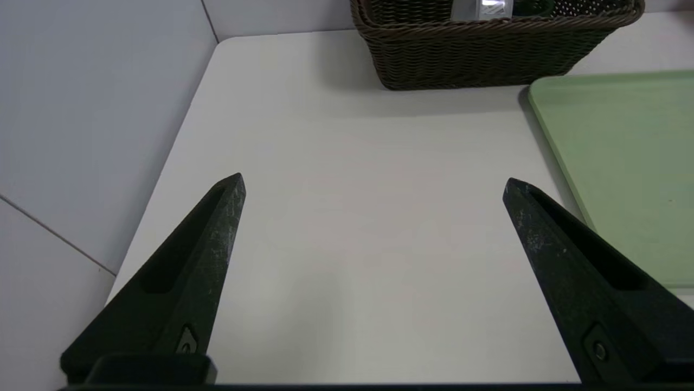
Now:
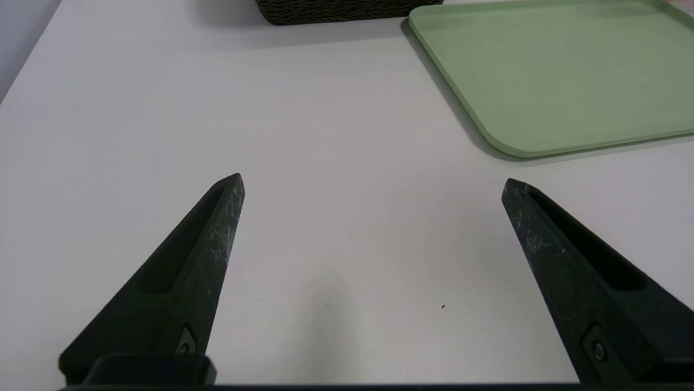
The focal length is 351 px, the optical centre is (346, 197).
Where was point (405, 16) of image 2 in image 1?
[526, 85]
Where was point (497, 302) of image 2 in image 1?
out of view
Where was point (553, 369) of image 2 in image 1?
out of view
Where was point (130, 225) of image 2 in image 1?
[255, 297]
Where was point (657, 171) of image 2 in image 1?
out of view
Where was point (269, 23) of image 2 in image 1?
[385, 87]
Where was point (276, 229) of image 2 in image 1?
[377, 325]
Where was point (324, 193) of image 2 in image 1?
[424, 292]
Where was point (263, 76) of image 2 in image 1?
[375, 150]
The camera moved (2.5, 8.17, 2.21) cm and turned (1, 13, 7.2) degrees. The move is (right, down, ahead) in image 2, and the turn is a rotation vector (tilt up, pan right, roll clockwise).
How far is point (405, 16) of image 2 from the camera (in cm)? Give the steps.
In image 1: (526, 85)
Lens distortion: small
Without the rotation = (526, 85) rotated by (-1, -13, -7.2) degrees = (421, 85)
Parallax in y = 85 − 16 = 69 px
Pixels from centre = 85 − 197 = -112 px
Depth = (focal length × move down − pixels from centre × move ahead) ÷ parallax = (351 × 8.17 − (-112) × 2.21) ÷ 69 = (2867.67 − (-247.52)) ÷ 69 = 3115.19 ÷ 69 = 45.1 cm
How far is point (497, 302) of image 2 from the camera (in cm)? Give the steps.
In image 1: out of view, so can't triangulate
Estimated depth ≈ 22.1 cm
